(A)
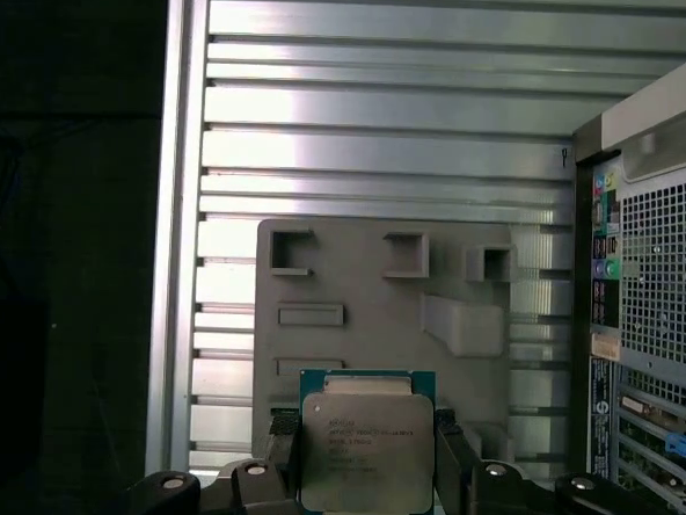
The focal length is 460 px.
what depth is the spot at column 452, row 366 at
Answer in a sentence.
Relative to the camera, the spot at column 452, row 366 sits at a depth of 39.5 cm.
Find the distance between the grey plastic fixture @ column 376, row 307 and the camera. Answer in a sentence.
The grey plastic fixture @ column 376, row 307 is at a depth of 39.5 cm.
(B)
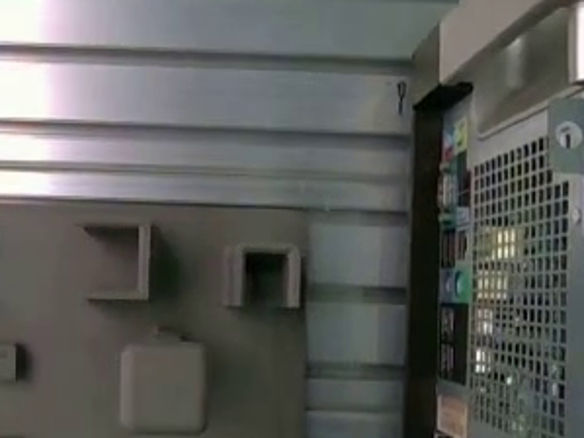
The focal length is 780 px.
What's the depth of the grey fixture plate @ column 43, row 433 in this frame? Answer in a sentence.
The camera sees the grey fixture plate @ column 43, row 433 at a depth of 37.2 cm.
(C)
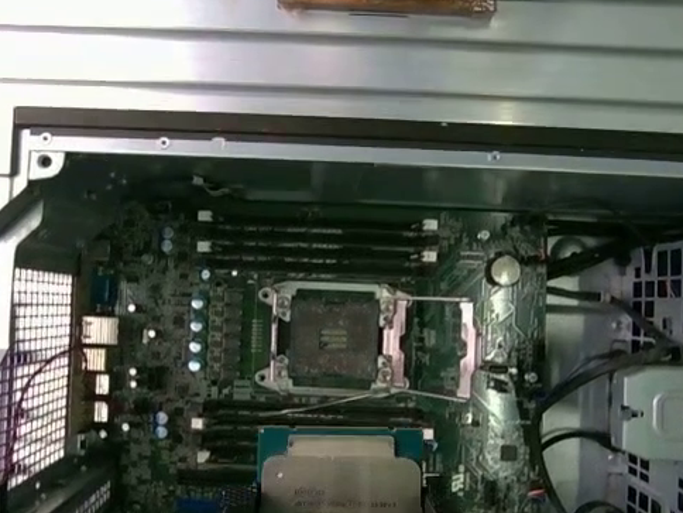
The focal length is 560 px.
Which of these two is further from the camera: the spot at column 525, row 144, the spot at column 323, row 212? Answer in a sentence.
Checking the spot at column 525, row 144 against the spot at column 323, row 212, the farther from the camera turns out to be the spot at column 323, row 212.
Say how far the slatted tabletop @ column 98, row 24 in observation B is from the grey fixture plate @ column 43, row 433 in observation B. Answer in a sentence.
The grey fixture plate @ column 43, row 433 in observation B lies at a distance from the slatted tabletop @ column 98, row 24 in observation B of about 21.4 cm.
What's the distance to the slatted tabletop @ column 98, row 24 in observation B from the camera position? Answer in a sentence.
Seen from the camera, the slatted tabletop @ column 98, row 24 in observation B lies at a depth of 40.4 cm.
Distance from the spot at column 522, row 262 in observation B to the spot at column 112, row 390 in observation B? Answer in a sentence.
The 3D distance between the spot at column 112, row 390 in observation B and the spot at column 522, row 262 in observation B comes to 20.2 cm.
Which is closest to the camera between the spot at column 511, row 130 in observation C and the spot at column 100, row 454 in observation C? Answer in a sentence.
Between the spot at column 100, row 454 in observation C and the spot at column 511, row 130 in observation C, the nearer to the camera turns out to be the spot at column 511, row 130 in observation C.
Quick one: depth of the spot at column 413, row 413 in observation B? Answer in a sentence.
The depth of the spot at column 413, row 413 in observation B is 39.1 cm.
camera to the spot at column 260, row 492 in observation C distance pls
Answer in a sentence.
The picture puts the spot at column 260, row 492 in observation C at a depth of 14.5 cm.
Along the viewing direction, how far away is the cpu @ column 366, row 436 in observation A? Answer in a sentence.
Seen from the camera, the cpu @ column 366, row 436 in observation A lies at a depth of 14.8 cm.
